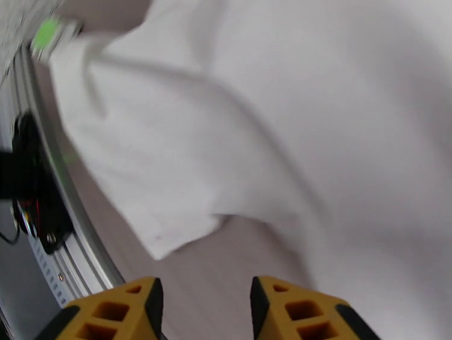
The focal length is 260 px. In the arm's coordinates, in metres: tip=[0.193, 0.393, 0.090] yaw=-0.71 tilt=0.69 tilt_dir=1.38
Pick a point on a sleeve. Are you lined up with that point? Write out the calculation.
Sleeve: at (175, 158)
Where the gripper would land if lowered vertically: (260, 247)
Gap right in the picture ≈ -0.062 m
Gap up in the picture ≈ 0.063 m
Picture right, in the arm's axes = (cos(yaw), sin(yaw)) = (cos(-0.71), sin(-0.71)) = (0.758, -0.652)
Picture up, in the arm's axes = (-sin(yaw), cos(yaw)) = (0.652, 0.758)
Move = gap right × picture right + gap up × picture up = -0.062 × (0.758, -0.652) + 0.063 × (0.652, 0.758) = (-0.006, 0.088) m
Target = tip + move = (0.193, 0.393) + (-0.006, 0.088) = (0.187, 0.481) m
Length of the move = √((-0.006)² + 0.088²) = 0.088 m
Lined up (within 0.02 m)? 0.088 ≥ 0.02, so no
